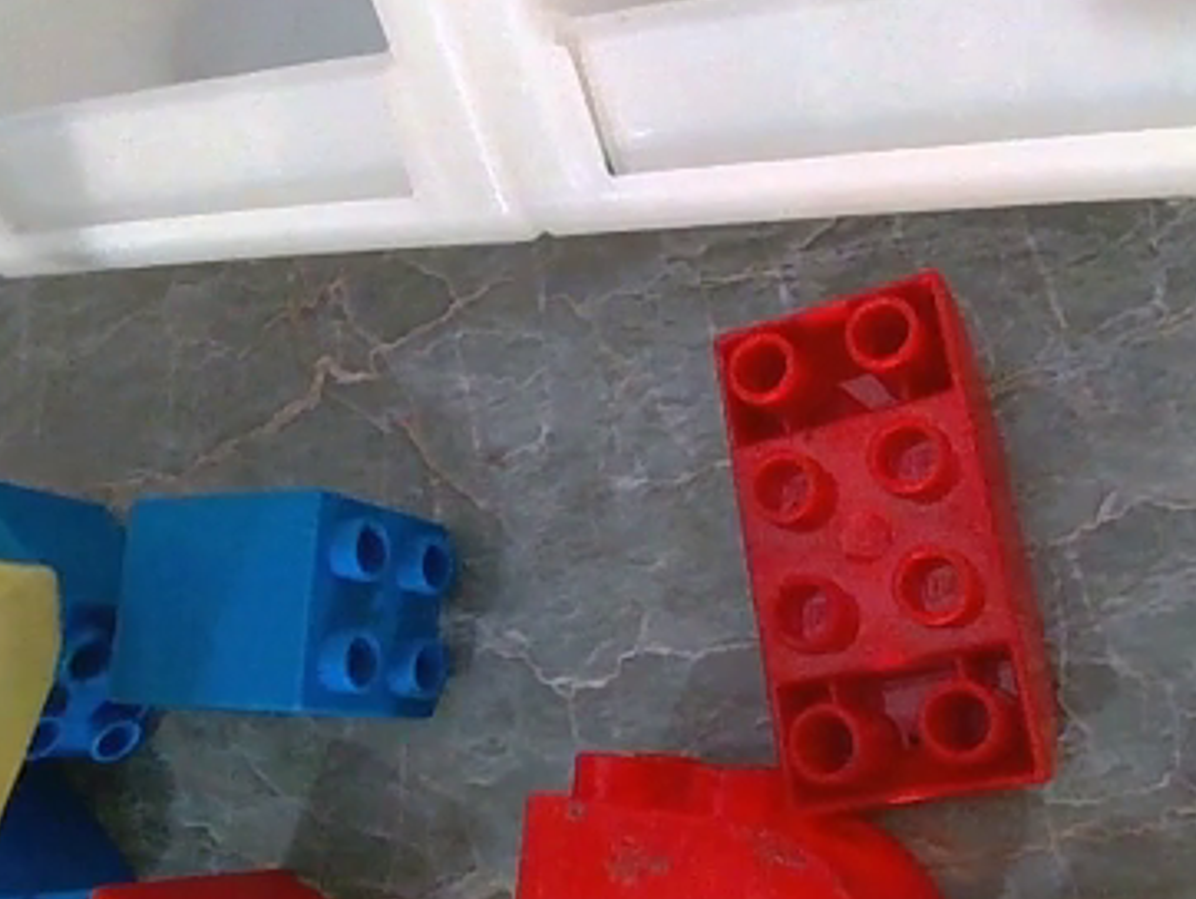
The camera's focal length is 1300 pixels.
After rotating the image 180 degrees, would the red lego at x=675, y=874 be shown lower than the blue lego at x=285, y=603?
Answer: no
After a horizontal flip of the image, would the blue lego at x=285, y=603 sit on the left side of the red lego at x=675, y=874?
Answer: no
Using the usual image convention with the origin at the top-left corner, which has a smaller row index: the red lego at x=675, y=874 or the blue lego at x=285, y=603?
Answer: the blue lego
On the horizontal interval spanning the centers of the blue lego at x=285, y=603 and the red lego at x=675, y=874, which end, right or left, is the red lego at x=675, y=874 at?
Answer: right
